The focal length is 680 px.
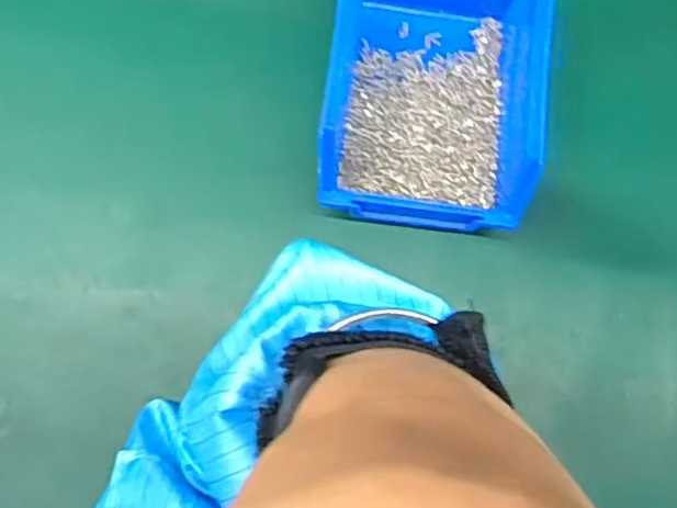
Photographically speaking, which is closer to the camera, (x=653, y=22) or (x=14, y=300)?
(x=14, y=300)

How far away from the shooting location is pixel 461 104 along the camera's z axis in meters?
0.385

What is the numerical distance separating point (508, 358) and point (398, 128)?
0.143 m

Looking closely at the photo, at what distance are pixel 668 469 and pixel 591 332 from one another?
0.091 m

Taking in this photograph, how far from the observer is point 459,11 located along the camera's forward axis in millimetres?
399

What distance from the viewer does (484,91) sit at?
1.271 ft

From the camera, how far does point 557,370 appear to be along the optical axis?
381 millimetres

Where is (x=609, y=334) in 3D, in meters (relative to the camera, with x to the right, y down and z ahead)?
(0.157, 0.046, 0.382)

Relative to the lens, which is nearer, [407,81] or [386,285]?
[386,285]

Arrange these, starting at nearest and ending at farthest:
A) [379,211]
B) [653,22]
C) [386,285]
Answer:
[386,285] < [379,211] < [653,22]

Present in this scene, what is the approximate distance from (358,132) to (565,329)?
16.3cm

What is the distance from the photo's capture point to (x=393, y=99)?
1.276 feet

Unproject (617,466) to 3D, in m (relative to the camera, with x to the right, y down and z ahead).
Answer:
(0.163, 0.124, 0.383)

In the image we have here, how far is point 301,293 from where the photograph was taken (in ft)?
0.723

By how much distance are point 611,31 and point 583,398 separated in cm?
23.9

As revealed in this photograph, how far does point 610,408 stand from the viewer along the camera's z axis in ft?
1.252

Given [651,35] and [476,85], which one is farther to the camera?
[651,35]

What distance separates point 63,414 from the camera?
1.195ft

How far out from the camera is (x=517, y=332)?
381 mm

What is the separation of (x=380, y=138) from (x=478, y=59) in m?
0.080

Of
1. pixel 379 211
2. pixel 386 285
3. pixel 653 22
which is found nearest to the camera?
pixel 386 285

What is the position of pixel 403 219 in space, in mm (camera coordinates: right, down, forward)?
(35, -18, 360)

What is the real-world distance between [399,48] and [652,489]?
0.296m
